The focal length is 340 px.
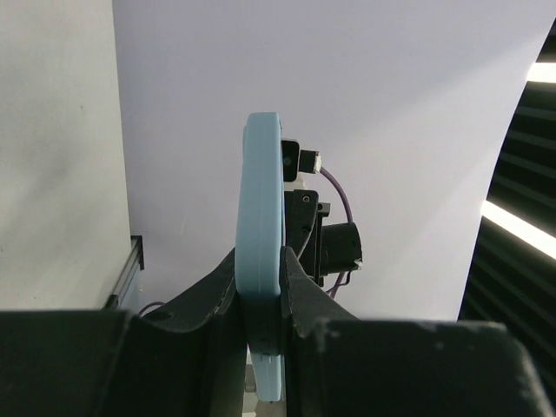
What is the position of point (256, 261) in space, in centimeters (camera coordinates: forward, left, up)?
(9.3, 0.5, -1.3)

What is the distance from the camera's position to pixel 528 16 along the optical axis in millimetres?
760

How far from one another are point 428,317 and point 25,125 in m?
1.100

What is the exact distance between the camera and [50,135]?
37.8 cm

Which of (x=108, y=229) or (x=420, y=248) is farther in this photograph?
(x=420, y=248)

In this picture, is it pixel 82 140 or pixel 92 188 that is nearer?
pixel 82 140

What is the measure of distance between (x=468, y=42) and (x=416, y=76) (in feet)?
0.453

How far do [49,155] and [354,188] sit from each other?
2.139 ft

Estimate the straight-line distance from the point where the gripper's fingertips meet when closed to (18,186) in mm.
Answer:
295

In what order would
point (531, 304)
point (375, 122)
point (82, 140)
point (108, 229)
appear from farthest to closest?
point (531, 304) → point (375, 122) → point (108, 229) → point (82, 140)

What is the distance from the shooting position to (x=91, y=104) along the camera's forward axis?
0.493 metres

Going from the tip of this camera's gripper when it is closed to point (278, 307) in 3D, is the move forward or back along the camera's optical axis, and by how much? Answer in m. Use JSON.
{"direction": "back", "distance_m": 0.051}

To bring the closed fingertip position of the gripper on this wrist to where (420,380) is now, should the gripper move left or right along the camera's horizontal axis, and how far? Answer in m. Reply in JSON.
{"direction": "right", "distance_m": 0.018}

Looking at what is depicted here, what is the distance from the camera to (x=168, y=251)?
2.729 feet

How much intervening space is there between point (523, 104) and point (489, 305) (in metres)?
1.386

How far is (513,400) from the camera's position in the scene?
1.16 inches

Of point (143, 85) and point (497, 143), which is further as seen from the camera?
point (497, 143)

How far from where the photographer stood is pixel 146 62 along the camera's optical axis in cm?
65.5

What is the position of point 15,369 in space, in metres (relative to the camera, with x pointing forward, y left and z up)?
(0.031, 0.024, -0.014)

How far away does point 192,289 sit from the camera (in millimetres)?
94

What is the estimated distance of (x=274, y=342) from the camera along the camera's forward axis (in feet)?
0.364

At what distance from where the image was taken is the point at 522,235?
212.8cm

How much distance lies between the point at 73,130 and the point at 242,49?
1.234ft

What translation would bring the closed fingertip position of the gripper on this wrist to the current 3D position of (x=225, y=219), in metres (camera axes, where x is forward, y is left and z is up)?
(0.666, 0.116, 0.001)

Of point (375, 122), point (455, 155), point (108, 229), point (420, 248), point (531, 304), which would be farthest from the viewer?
point (531, 304)

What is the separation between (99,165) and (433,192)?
30.95 inches

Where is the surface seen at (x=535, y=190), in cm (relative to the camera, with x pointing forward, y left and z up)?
(208.8, -160.5, 13.5)
